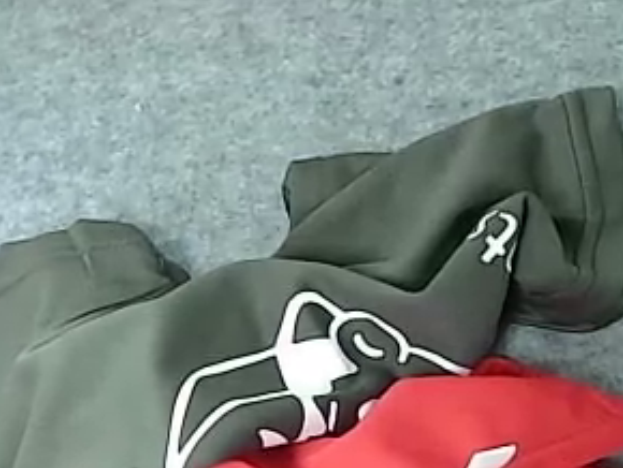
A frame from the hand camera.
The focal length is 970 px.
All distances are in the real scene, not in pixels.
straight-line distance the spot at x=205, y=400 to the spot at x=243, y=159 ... 0.153 m
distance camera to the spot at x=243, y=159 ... 0.428 m
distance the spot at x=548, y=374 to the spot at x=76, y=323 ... 0.167 m
